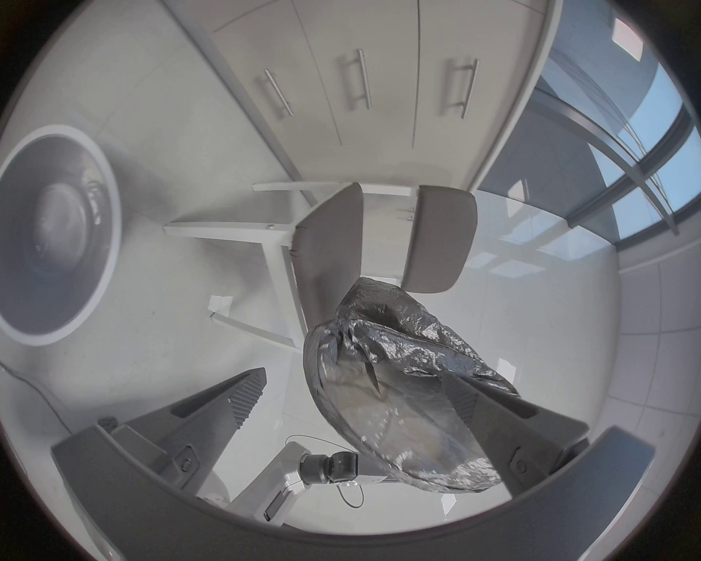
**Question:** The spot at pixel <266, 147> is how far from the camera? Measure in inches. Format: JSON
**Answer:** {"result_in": 24.4}

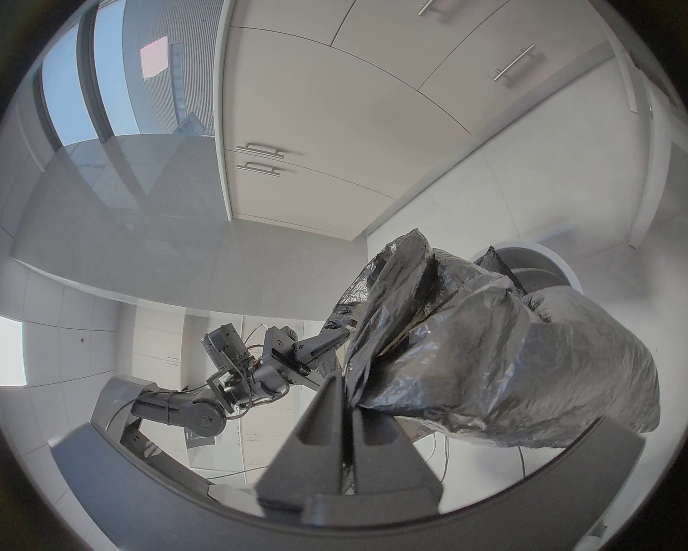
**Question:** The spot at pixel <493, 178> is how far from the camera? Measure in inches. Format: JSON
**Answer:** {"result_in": 16.8}

